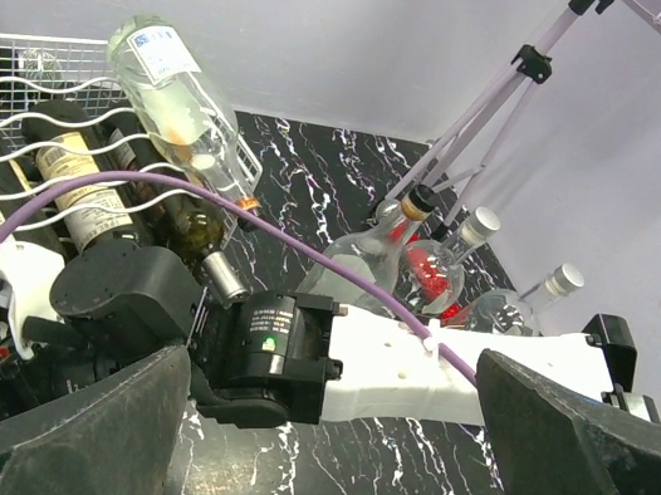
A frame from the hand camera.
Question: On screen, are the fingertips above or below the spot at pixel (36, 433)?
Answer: above

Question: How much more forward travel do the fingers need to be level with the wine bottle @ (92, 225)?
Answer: approx. 286 mm

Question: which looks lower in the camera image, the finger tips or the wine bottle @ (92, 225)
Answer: the finger tips

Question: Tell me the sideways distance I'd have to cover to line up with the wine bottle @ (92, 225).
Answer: 243 mm to the left

